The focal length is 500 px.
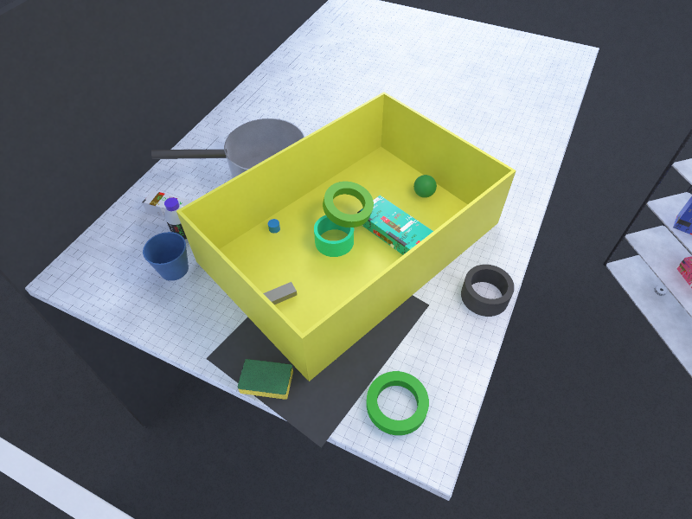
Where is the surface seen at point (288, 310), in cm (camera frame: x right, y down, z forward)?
(-12.2, 10.8, 107.2)

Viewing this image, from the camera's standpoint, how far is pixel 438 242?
1.017 meters

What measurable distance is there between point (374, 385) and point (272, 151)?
72.8 centimetres

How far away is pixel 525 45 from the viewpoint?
5.632 ft

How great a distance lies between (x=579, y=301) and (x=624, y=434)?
0.554 m

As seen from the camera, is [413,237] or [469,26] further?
[469,26]

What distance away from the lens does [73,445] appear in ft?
5.764

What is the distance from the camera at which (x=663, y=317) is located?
80.54 inches

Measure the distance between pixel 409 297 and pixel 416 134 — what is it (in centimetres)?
42.8

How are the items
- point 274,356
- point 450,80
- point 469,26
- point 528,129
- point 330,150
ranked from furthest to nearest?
1. point 469,26
2. point 450,80
3. point 528,129
4. point 330,150
5. point 274,356

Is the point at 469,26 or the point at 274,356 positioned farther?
the point at 469,26

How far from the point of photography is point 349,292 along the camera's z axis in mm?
1098

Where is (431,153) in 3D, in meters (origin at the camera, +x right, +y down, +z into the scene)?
(0.212, -0.264, 1.254)

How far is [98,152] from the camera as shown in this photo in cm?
117.3

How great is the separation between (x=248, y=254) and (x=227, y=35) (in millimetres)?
709

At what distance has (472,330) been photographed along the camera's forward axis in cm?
104.1

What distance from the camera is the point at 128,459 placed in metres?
1.727
